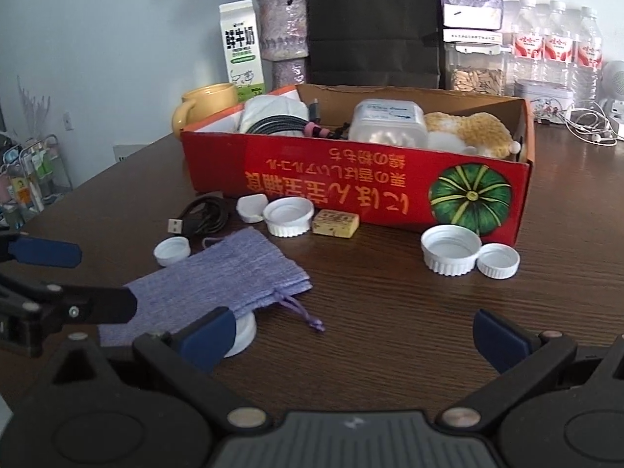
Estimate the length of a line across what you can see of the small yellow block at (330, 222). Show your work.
Physical span ≈ 3.6 cm
Opposite edges: (313, 220), (358, 227)
Span in the image = √((358 − 313)² + (227 − 220)²) = 46 px
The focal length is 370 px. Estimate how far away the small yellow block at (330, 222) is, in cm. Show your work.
Depth = focal length × physical span ÷ span in the image = 370 × 3.6 ÷ 46 = 29.0 cm
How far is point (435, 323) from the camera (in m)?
0.20
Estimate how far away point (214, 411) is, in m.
0.06
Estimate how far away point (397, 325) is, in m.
0.21
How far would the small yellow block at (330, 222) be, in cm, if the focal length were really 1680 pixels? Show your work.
Depth = focal length × physical span ÷ span in the image = 1680 × 3.6 ÷ 46 = 131.5 cm
